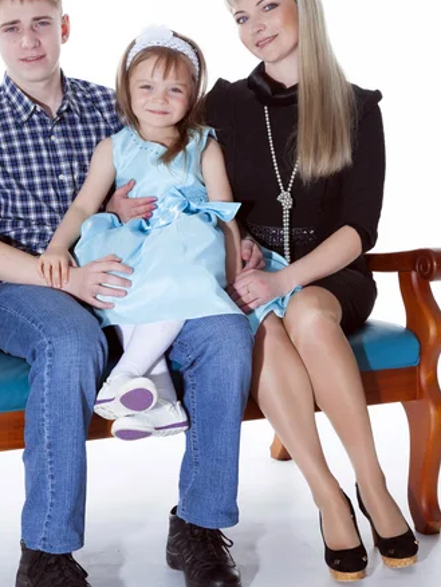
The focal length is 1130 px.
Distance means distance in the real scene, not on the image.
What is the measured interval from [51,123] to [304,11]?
73 cm

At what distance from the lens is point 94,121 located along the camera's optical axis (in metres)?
3.04

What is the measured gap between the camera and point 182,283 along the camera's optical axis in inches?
101

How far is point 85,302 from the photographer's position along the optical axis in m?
2.71

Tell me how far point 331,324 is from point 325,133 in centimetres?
56

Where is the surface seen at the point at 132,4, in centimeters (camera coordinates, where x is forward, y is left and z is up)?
(496, 39, 128)

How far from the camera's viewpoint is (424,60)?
214 inches

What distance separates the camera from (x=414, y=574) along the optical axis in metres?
2.73

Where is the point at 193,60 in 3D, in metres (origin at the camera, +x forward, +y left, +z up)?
(2.86, 0.07, 0.59)

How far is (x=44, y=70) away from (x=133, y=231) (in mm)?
528

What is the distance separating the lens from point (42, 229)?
2.90m

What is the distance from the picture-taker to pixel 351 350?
108 inches

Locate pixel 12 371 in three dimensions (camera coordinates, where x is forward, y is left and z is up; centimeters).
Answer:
(256, 47, -18)

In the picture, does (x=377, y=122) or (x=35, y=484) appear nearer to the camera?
(x=35, y=484)

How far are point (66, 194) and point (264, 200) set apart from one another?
530 millimetres

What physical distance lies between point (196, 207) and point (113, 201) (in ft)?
0.75

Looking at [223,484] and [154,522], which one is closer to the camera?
[223,484]

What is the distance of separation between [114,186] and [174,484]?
1053 millimetres

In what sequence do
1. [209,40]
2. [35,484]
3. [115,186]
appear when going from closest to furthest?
[35,484] → [115,186] → [209,40]

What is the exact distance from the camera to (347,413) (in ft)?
8.81

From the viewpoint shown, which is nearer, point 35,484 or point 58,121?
point 35,484

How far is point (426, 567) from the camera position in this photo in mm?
2776

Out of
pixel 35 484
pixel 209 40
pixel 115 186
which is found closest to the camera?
pixel 35 484
